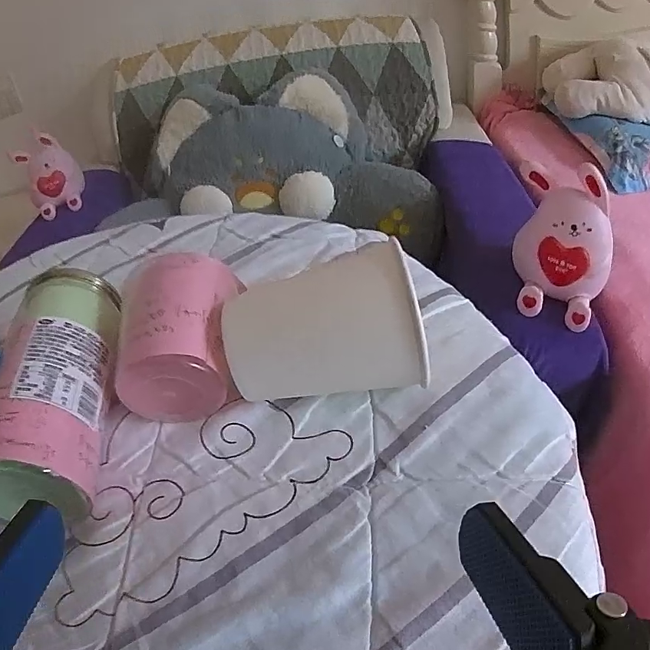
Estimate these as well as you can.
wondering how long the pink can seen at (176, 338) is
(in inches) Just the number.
3.5
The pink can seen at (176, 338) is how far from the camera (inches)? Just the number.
8.6
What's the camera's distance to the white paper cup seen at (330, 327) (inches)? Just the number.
8.0
